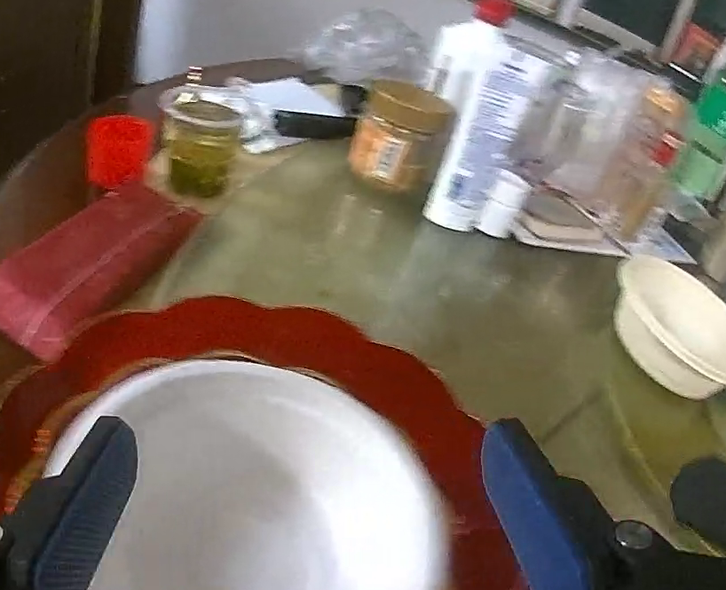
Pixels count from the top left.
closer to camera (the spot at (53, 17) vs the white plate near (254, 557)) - The white plate near (254, 557).
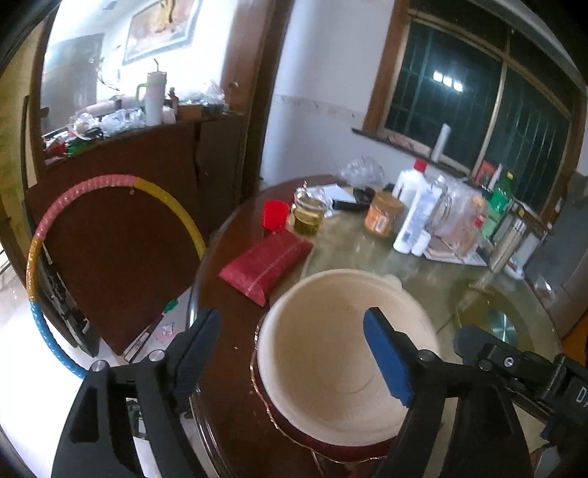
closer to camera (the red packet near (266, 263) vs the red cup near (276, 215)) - The red packet.
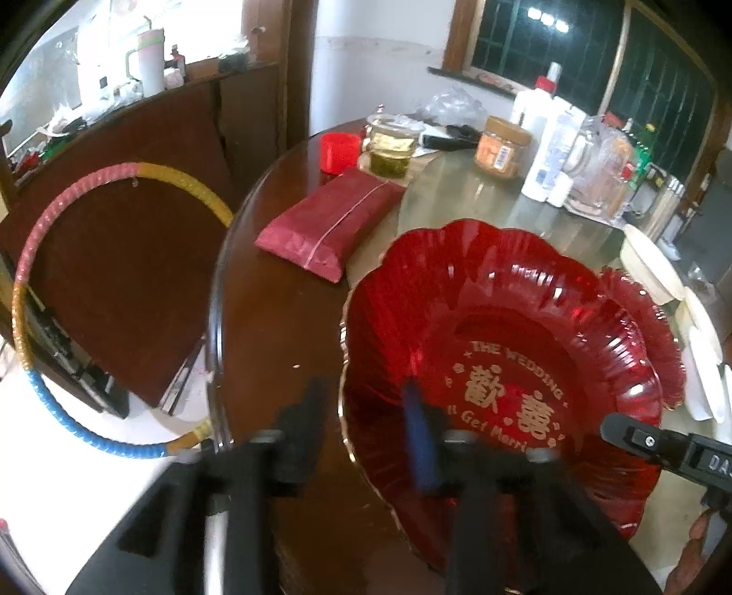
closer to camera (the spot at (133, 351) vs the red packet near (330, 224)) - The red packet near (330, 224).
